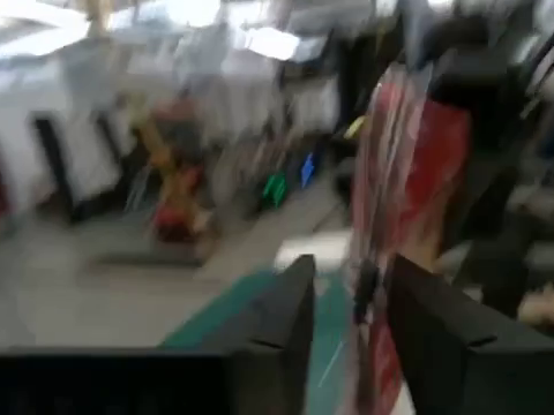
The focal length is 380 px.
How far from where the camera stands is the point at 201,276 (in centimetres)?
318.5

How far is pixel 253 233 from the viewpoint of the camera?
4.026 metres

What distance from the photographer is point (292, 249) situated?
5.536 ft

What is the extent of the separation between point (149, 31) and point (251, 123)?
146.0 centimetres

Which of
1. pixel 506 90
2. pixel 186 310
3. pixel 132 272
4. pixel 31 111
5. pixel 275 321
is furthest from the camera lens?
pixel 31 111

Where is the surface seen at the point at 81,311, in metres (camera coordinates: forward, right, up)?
(2.881, -1.427, -0.768)

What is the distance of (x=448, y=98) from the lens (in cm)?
23.3

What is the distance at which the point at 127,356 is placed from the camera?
0.037 metres

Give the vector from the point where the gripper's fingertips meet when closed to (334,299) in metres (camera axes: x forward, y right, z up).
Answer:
(0.436, 0.063, -0.115)

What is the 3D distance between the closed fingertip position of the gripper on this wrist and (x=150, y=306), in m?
2.908

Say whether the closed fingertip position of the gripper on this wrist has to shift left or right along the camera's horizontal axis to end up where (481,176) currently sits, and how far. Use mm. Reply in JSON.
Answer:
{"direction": "right", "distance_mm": 106}

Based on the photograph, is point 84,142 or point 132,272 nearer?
point 132,272

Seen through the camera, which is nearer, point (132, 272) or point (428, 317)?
point (428, 317)

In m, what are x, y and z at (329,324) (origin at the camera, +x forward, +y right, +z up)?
(0.547, 0.078, -0.174)

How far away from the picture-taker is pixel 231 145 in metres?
4.584

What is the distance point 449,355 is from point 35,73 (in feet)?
17.649

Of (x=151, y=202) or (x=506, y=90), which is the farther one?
(x=151, y=202)

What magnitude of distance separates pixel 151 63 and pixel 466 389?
4.773 metres

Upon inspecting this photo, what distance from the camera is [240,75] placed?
14.604 ft

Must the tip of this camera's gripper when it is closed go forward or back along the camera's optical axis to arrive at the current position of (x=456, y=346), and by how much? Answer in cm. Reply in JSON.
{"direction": "back", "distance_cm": 4.7}

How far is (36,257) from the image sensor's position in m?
4.370

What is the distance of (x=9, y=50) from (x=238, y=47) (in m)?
2.454

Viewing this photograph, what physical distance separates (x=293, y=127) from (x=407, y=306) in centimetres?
467.9

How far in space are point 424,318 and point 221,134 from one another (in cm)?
460.5

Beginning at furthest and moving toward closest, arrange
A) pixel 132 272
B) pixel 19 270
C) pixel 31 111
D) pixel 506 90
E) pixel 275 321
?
pixel 31 111, pixel 19 270, pixel 132 272, pixel 506 90, pixel 275 321

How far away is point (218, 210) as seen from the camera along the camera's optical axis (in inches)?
176.85

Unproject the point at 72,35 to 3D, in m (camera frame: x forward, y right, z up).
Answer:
(4.378, -2.254, 1.913)
